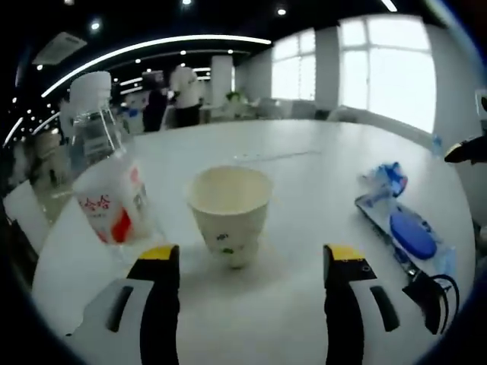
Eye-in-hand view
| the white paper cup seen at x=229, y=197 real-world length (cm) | 8.1 |
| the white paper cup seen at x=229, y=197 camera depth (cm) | 14.2 |
